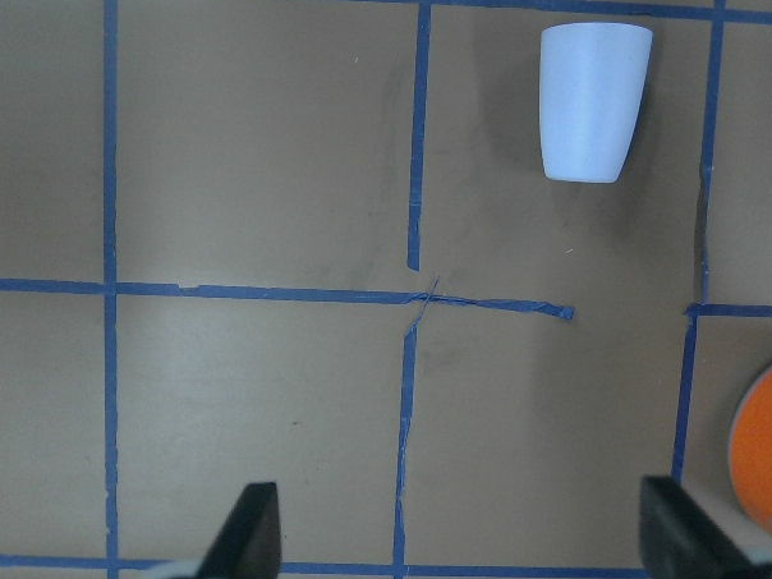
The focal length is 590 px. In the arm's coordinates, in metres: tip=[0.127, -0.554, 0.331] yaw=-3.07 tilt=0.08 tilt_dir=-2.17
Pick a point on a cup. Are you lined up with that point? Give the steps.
Cup: at (592, 60)
Going straight down, the gripper lands at: (411, 331)
Gap right in the picture: about 0.126 m
Gap up in the picture: about 0.193 m
Picture right, in the arm's axes = (cos(yaw), sin(yaw)) = (cos(-3.07), sin(-3.07)) = (-0.997, -0.072)
Picture up, in the arm's axes = (-sin(yaw), cos(yaw)) = (0.072, -0.997)
Move = gap right * picture right + gap up * picture up = 0.126 * (-0.997, -0.072) + 0.193 * (0.072, -0.997) = (-0.112, -0.201) m
New position = tip + move = (0.127, -0.554) + (-0.112, -0.201) = (0.015, -0.755) m
Distance to move = sqrt((-0.112)^2 + (-0.201)^2) = 0.230 m
Lined up (within 0.02 m)? 0.230 >= 0.02, so no
